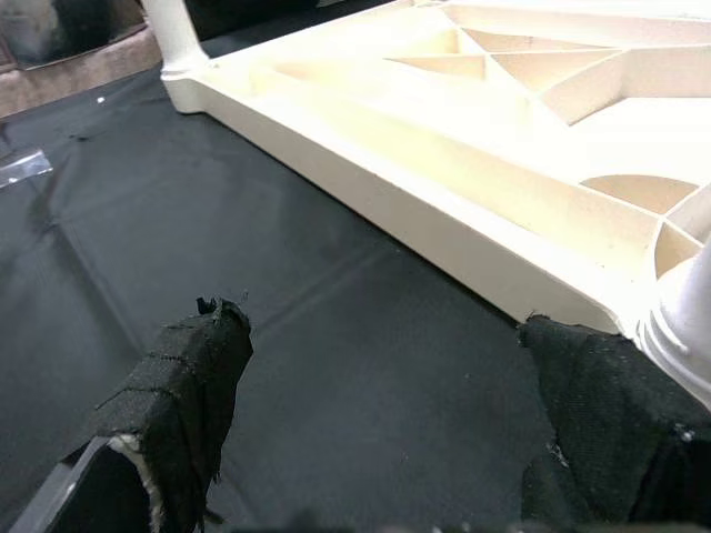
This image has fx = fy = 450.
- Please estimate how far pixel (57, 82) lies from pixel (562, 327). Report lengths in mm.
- As the crow flies, pixel (57, 82) to pixel (562, 327) is 965 mm.
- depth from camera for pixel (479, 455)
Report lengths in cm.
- Pixel (479, 455) is at a depth of 13.9 cm.
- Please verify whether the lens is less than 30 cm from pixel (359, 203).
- yep
